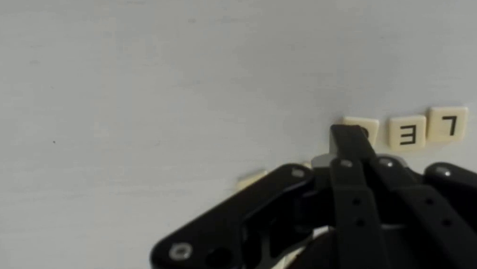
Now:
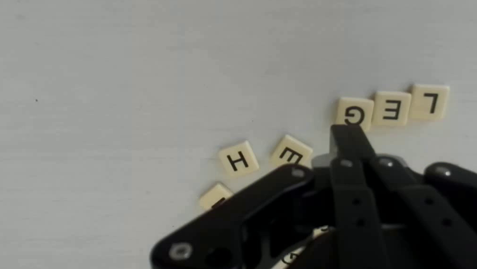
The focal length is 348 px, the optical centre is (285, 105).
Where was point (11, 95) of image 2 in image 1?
[29, 137]
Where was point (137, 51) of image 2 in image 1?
[152, 89]
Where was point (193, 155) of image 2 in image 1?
[211, 186]
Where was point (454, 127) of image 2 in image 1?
[474, 147]
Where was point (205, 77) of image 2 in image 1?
[220, 111]
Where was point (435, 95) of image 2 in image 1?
[454, 118]
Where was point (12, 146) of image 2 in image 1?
[31, 185]
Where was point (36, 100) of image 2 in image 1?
[53, 141]
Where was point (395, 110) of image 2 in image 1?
[412, 135]
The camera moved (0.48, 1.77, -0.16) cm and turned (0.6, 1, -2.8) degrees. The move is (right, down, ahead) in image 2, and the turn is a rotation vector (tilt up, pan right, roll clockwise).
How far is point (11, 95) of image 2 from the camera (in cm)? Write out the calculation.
Same point in image 1: (29, 137)
Lens distortion: small
Without the rotation = (29, 137) rotated by (-0.6, -1, 2.8) degrees = (18, 128)
Disparity in y = 128 − 95 = 33 px
Pixels from centre = 128 − 105 = 23 px
Depth = (focal length × move down − pixels from centre × move ahead) ÷ disparity = (348 × 1.77 − 23 × (-0.16)) ÷ 33 = (615.96 − (-3.68)) ÷ 33 = 619.64 ÷ 33 = 18.8 cm
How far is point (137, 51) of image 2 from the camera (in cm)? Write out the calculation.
Same point in image 1: (152, 89)
Lens distortion: small
Without the rotation = (152, 89) rotated by (-0.6, -1, 2.8) degrees = (146, 86)
Disparity in y = 86 − 51 = 35 px
Pixels from centre = 86 − 105 = -19 px
Depth = (focal length × move down − pixels from centre × move ahead) ÷ disparity = (348 × 1.77 − (-19) × (-0.16)) ÷ 35 = (615.96 − 3.04) ÷ 35 = 612.92 ÷ 35 = 17.5 cm
